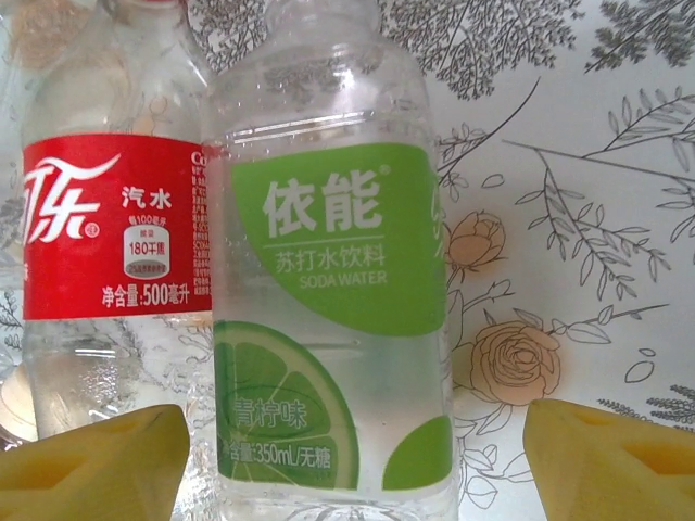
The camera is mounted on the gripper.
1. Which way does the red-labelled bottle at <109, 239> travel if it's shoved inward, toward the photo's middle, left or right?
Right.
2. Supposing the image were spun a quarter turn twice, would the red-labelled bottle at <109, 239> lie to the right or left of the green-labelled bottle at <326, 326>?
Right.
